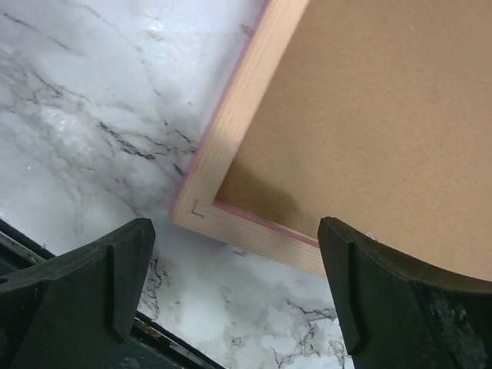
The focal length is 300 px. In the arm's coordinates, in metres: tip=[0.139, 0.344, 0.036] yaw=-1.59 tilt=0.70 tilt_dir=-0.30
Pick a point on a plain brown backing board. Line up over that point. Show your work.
Plain brown backing board: at (370, 134)
Going straight down, the gripper lands at: (234, 224)
Gap right in the image: about 0.079 m
Gap up in the image: about 0.044 m
Image right, in the arm's axes = (cos(yaw), sin(yaw)) = (cos(-1.59), sin(-1.59)) = (-0.019, -1.000)
Image up, in the arm's axes = (-sin(yaw), cos(yaw)) = (1.000, -0.019)
Move = gap right * image right + gap up * image up = 0.079 * (-0.019, -1.000) + 0.044 * (1.000, -0.019) = (0.042, -0.080) m
Goal = tip + move = (0.139, 0.344) + (0.042, -0.080) = (0.181, 0.264) m
Length of the move = sqrt(0.042^2 + (-0.080)^2) = 0.090 m
Already lined up (within 0.02 m)? 0.090 >= 0.02, so no
